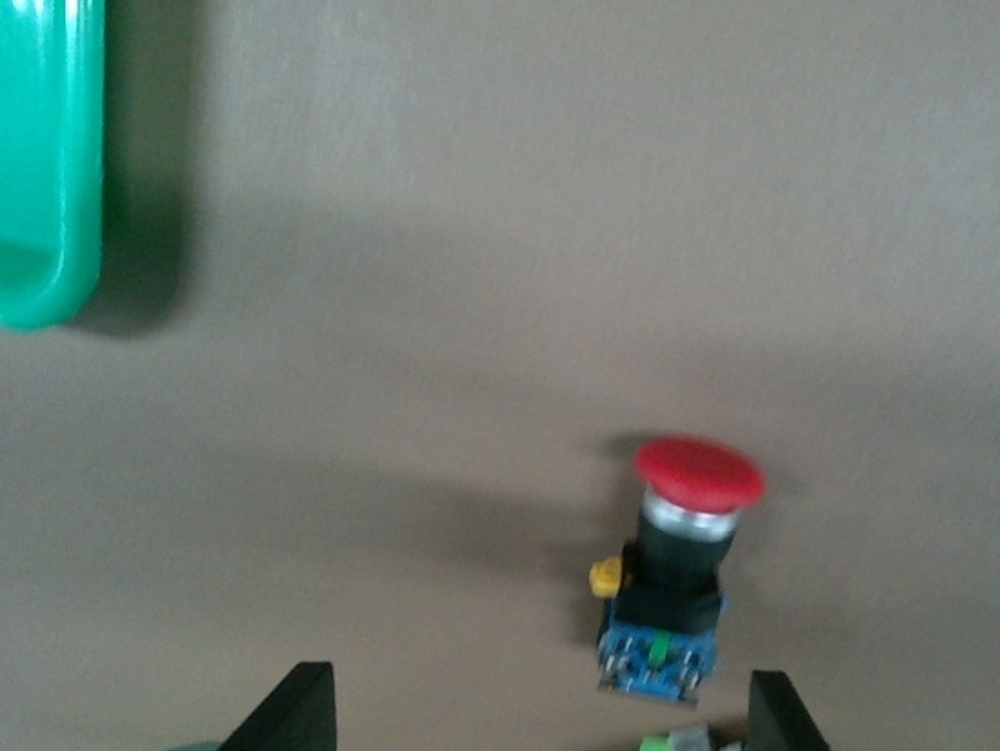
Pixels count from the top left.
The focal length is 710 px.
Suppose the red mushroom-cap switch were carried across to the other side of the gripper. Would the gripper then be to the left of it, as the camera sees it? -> no
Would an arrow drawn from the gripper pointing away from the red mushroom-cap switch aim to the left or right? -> left
